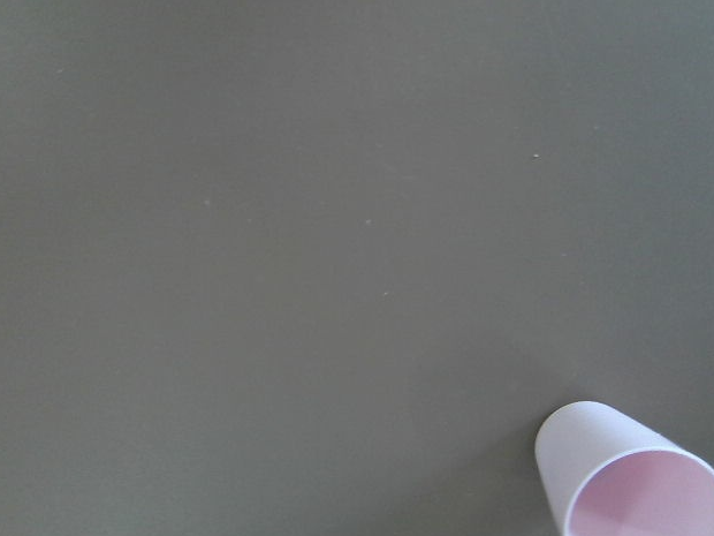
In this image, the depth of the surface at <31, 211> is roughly 33 cm.
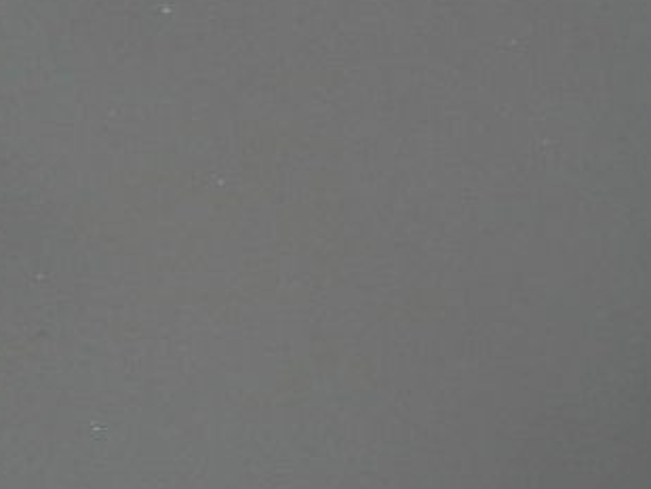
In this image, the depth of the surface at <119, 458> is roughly 36 cm.
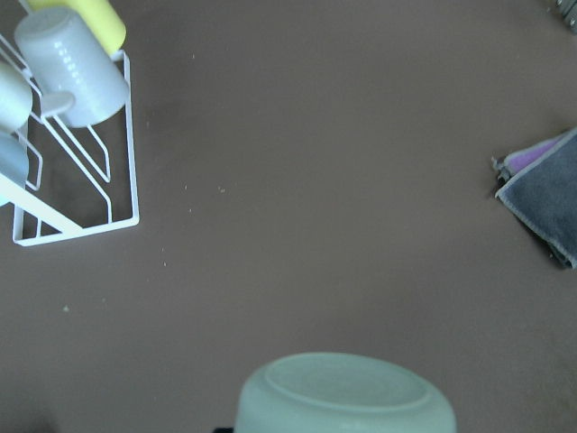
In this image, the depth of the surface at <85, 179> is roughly 48 cm.
